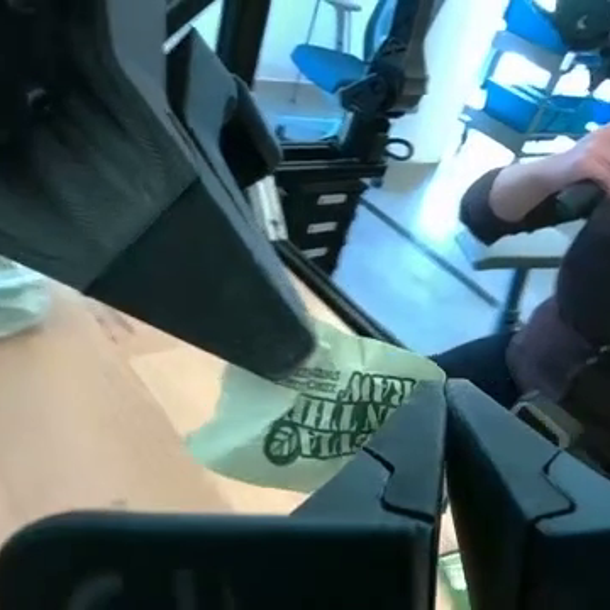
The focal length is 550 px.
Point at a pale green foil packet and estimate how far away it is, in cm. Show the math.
Position in the image: (288, 429)
Endpoints: (219, 473), (373, 340)
Size in the image = sqrt((373 - 219)^2 + (473 - 340)^2) = 203 px
Actual size: about 4.2 cm
Depth = focal length * actual size / size in the image = 550 * 4.2 / 203 = 11.4 cm
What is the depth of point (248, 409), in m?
0.113
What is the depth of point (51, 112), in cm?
9.8
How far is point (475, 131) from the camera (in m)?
3.794
